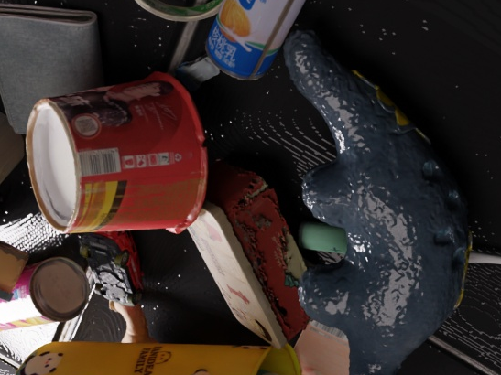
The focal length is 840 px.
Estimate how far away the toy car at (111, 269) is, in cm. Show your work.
Edge pixels: (111, 232), (111, 302)
Actual span ~ 7.5 cm
Span in pixels = 302 - 232 = 70 px
Depth = focal length * actual span / span in pixels = 840 * 7.5 / 70 = 90.0 cm
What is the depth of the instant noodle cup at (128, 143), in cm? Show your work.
Edge pixels: (25, 153), (207, 152)
Actual span ~ 15.1 cm
Span in pixels = sqrt((207 - 25)**2 + (153 - 152)**2) = 182 px
Depth = focal length * actual span / span in pixels = 840 * 15.1 / 182 = 69.7 cm
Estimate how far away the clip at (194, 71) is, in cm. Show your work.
Edge pixels: (180, 82), (212, 61)
Actual span ~ 3.1 cm
Span in pixels = sqrt((212 - 180)**2 + (82 - 61)**2) = 38 px
Depth = focal length * actual span / span in pixels = 840 * 3.1 / 38 = 68.5 cm
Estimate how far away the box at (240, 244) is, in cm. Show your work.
Edge pixels: (209, 169), (298, 337)
Actual span ~ 17.4 cm
Span in pixels = sqrt((298 - 209)**2 + (337 - 169)**2) = 190 px
Depth = focal length * actual span / span in pixels = 840 * 17.4 / 190 = 76.9 cm
